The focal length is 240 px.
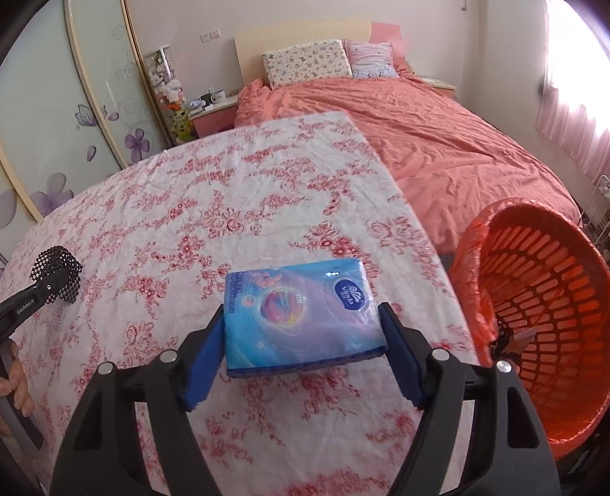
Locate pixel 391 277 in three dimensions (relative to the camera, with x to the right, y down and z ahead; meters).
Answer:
(0.057, 0.019, 0.149)

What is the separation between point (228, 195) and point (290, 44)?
79.63 inches

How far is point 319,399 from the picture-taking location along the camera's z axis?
0.108 meters

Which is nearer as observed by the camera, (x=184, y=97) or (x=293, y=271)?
(x=293, y=271)

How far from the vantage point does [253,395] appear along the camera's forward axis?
112 mm

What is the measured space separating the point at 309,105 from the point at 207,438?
140.8 centimetres

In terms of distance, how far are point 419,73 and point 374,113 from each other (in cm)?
163.1

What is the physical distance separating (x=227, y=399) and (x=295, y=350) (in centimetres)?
6.1

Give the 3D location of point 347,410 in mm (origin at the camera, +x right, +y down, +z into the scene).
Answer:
(22, 84, 102)

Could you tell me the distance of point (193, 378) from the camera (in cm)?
6.5

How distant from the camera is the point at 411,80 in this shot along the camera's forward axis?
1482mm

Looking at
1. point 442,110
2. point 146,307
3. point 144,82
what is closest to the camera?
point 146,307

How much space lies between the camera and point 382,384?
108mm

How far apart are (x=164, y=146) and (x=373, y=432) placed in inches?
98.48

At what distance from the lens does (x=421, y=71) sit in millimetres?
1770

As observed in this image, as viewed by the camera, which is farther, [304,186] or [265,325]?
[304,186]

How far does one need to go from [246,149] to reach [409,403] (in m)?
0.321

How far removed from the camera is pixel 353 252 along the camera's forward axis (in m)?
0.167

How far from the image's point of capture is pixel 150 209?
0.243m

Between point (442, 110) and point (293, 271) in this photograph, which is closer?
point (293, 271)

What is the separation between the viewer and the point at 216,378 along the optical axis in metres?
0.119

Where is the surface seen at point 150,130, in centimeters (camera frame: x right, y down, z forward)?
(-136.7, -104.4, 160.2)

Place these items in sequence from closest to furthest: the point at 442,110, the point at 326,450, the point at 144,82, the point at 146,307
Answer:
the point at 326,450
the point at 146,307
the point at 442,110
the point at 144,82
